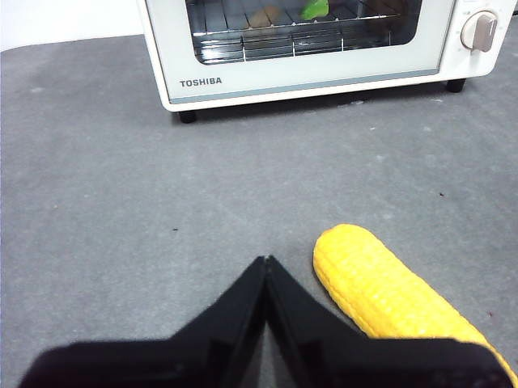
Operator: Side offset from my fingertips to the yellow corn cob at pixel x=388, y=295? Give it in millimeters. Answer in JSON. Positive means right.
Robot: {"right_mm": 62}
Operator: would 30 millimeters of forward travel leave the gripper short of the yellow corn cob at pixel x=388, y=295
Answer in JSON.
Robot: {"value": true}
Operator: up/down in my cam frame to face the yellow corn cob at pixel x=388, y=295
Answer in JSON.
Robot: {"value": "down"}
